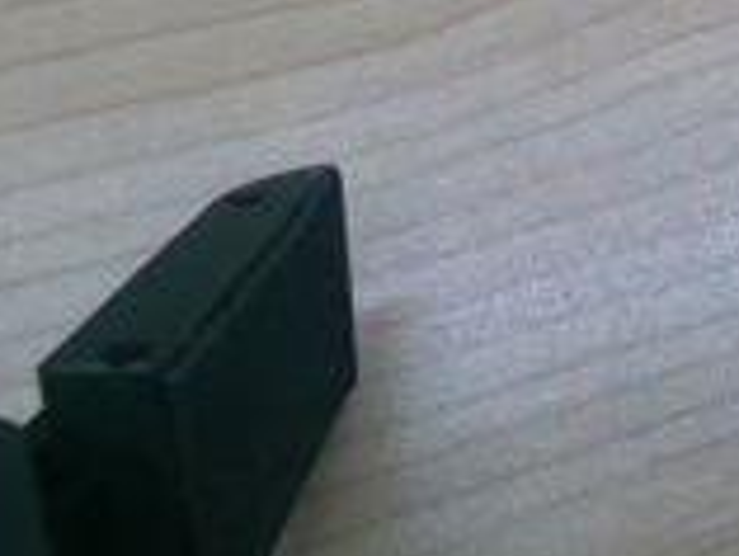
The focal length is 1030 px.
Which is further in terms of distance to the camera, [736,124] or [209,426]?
[736,124]

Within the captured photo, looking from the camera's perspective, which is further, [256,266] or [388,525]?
[388,525]

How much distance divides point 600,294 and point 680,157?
0.066 feet

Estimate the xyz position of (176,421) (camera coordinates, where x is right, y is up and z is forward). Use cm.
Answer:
(-1.1, -0.9, 6.8)

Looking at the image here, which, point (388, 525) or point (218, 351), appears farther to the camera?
point (388, 525)

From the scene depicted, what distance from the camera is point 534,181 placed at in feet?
0.393

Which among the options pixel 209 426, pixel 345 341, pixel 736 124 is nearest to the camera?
pixel 209 426

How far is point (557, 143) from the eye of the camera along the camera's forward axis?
0.121m

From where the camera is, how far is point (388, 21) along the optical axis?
0.433ft

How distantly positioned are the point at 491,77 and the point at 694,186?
0.029 m

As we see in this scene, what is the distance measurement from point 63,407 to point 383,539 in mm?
47

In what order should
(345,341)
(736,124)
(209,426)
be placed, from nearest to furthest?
(209,426)
(345,341)
(736,124)

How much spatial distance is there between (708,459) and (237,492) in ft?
0.172

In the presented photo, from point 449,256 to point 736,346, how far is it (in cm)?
3.4

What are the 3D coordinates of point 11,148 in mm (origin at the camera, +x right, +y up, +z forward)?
(-41, 16, 133)

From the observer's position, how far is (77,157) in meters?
0.131

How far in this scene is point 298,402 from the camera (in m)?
0.084

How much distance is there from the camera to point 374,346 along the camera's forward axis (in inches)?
4.55

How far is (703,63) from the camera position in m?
0.122

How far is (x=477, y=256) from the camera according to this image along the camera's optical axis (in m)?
0.117

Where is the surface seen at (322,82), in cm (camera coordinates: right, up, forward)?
(-0.5, 2.4, 13.0)

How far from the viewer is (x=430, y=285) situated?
0.384 feet
